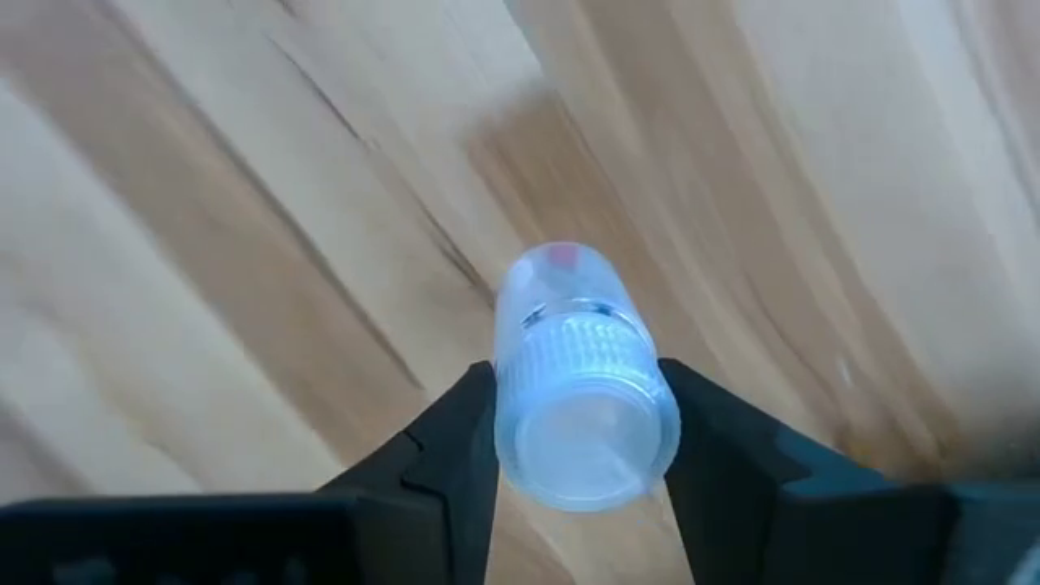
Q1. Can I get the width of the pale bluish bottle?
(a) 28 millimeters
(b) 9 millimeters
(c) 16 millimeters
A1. (a) 28 millimeters

